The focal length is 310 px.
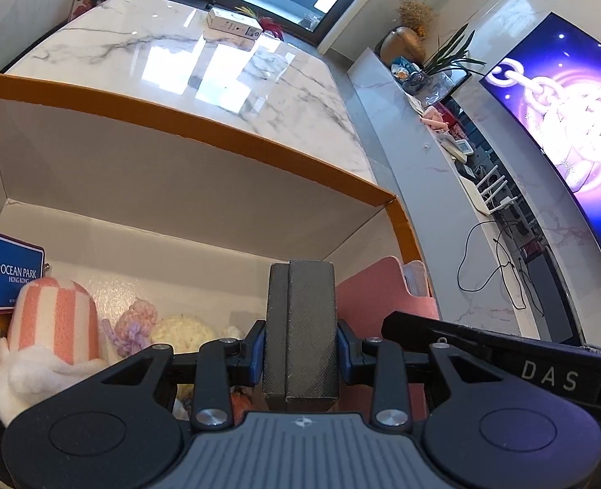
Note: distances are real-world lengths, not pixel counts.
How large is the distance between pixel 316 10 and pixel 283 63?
230.1 centimetres

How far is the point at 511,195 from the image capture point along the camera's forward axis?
113.1 cm

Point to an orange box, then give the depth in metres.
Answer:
(218,131), 0.160 metres

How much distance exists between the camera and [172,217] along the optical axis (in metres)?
0.213

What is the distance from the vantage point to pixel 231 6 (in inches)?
73.57

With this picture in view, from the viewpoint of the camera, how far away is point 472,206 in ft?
3.566

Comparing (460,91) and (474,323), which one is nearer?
(474,323)

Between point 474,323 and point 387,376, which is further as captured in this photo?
point 474,323

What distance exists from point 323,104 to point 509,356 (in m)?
0.560

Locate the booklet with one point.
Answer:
(371, 292)

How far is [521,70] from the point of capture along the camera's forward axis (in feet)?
3.378

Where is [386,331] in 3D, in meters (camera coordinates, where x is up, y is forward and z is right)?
(-0.043, 0.143, 0.043)

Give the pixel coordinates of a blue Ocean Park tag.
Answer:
[14, 272]

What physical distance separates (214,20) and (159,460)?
70.5 centimetres

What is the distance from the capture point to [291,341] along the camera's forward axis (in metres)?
0.130

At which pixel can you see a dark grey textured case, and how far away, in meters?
(301,309), 0.139 meters

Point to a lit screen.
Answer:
(567, 123)

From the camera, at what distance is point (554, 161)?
0.886 m

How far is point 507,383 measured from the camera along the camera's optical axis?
6.1cm

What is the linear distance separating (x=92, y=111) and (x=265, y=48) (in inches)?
22.69

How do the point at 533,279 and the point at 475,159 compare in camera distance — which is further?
the point at 475,159

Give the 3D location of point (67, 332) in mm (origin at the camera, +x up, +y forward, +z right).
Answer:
(-39, 104, -105)
